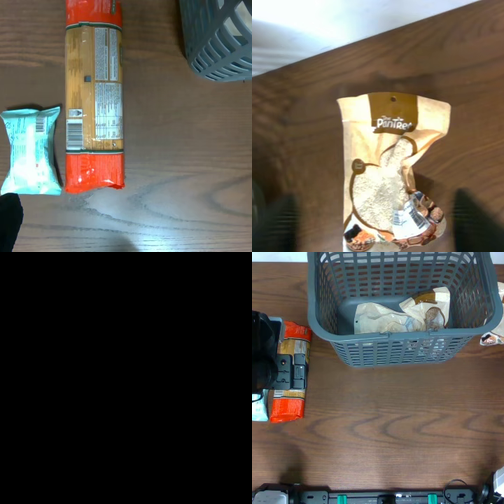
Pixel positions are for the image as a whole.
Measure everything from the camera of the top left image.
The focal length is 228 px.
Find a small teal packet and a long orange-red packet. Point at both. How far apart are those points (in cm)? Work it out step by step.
Small teal packet: pixel (31, 150), depth: about 31.6 cm
Long orange-red packet: pixel (94, 97), depth: about 31.9 cm
Gap across the image: about 11.5 cm
Depth gap = 31.9 - 31.6 = 0.3 cm
Distance = sqrt(gap across the image^2 + depth gap^2) = sqrt(11.5^2 + 0.3^2) = 11.5 cm
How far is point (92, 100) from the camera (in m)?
0.319
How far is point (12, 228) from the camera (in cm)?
9.0
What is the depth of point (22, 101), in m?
0.351
